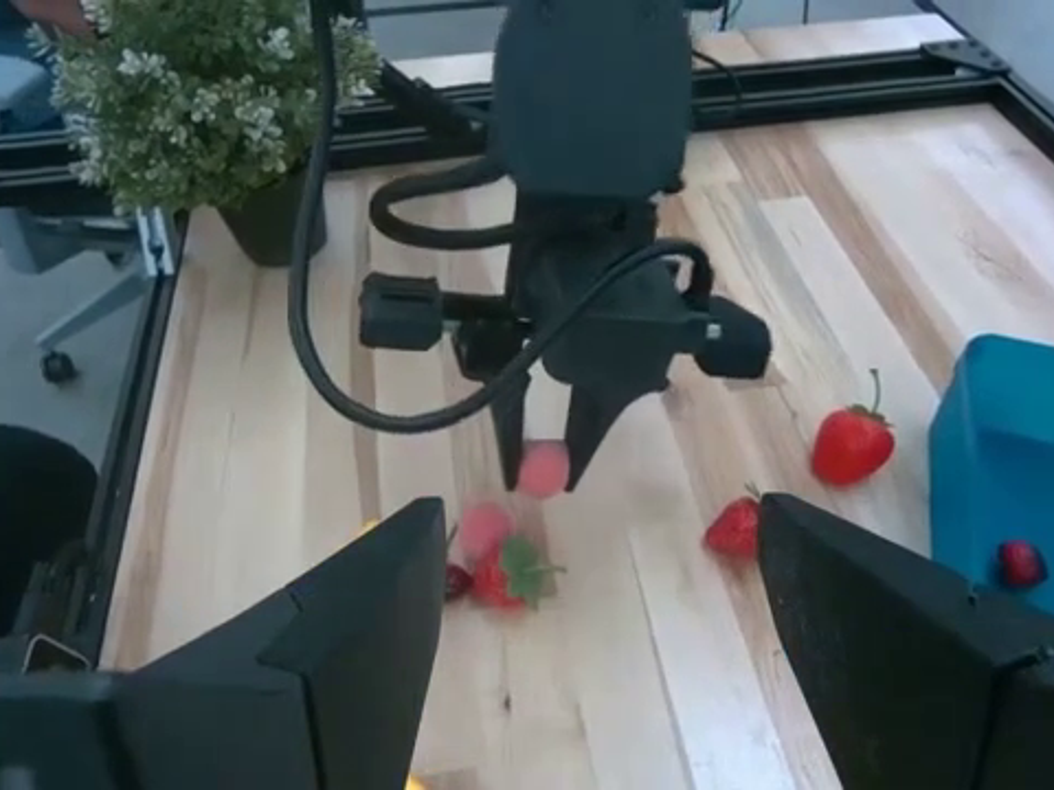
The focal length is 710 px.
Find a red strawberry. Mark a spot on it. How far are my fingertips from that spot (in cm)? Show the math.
Where the fingertips would meet: pixel (604, 521), depth ~ 10.9 cm
Red strawberry: pixel (853, 448), depth ~ 39.4 cm
Ahead = object depth - fingertip depth = 39.4 - 10.9 = 28.5 cm
Right of the fingertips ~ 16.5 cm
Down from the fingertips ~ 0.9 cm
Straight-line distance = sqrt(ahead**2 + right**2 + down**2) = sqrt(28.5**2 + 16.5**2 + 0.9**2) = 32.9 cm
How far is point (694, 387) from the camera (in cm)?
45.7
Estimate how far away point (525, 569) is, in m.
0.354
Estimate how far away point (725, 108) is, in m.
0.636
